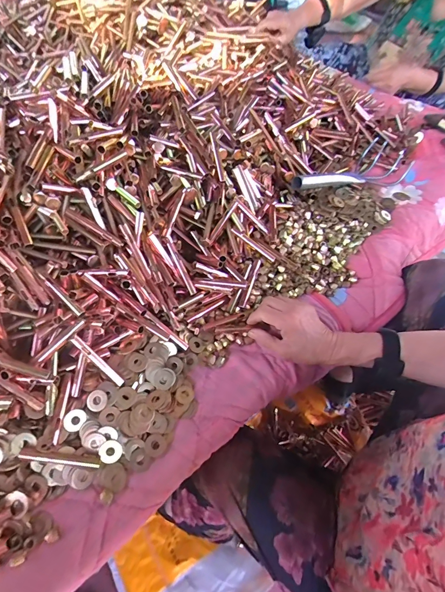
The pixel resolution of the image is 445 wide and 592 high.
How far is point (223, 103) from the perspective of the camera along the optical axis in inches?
25.80

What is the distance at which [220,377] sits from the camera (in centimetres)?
46.1

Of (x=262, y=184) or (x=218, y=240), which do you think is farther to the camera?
(x=262, y=184)

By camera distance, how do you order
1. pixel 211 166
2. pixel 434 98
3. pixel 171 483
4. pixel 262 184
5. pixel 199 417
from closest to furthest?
pixel 171 483 < pixel 199 417 < pixel 211 166 < pixel 262 184 < pixel 434 98

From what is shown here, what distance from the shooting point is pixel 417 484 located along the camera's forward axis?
12.57 inches

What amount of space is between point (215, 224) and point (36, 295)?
28.7cm

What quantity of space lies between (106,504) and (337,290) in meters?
0.452

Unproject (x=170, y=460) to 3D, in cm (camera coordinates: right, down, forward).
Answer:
(-6.1, 19.4, 38.9)

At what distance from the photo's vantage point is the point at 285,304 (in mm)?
481

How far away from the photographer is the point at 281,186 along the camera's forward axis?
689 mm

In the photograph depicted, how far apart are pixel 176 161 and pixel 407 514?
54.0 cm

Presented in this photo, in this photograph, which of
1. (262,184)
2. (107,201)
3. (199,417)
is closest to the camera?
(199,417)

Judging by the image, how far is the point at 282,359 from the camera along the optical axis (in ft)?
1.567

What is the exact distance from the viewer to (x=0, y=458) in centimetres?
34.5

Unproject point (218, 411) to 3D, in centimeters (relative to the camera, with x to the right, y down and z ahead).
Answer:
(-0.5, 15.1, 43.1)

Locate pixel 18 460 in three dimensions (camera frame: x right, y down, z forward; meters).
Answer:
(-0.219, 0.178, 0.355)

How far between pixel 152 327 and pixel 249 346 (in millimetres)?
148

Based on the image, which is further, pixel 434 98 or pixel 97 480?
pixel 434 98

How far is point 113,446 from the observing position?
1.268ft

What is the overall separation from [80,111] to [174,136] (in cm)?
15.3

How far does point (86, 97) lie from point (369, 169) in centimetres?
59.3

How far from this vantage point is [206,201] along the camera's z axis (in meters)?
0.551

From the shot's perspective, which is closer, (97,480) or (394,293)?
(97,480)
